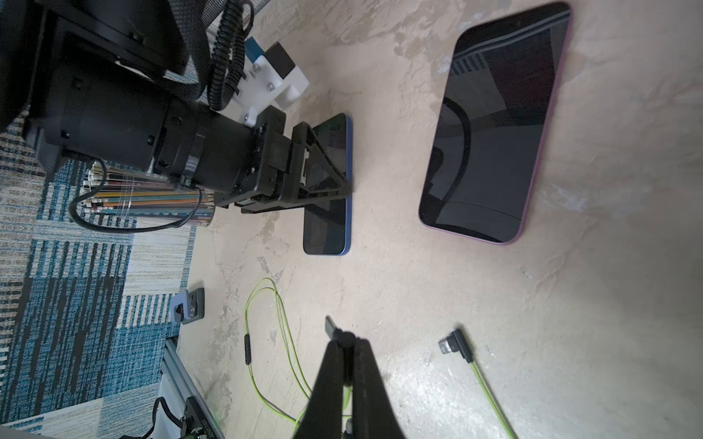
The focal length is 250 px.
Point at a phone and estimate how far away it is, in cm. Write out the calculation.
Location: (506, 60)
Edges: (442, 103), (545, 126)
Size in the image = sqrt((545 - 442)^2 + (126 - 103)^2) = 106 px
True size ≈ 7.6 cm
Depth = focal length * true size / size in the image = 250 * 7.6 / 106 = 17.9 cm
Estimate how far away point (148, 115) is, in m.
0.159
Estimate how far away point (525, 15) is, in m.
0.175
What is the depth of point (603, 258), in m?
0.136
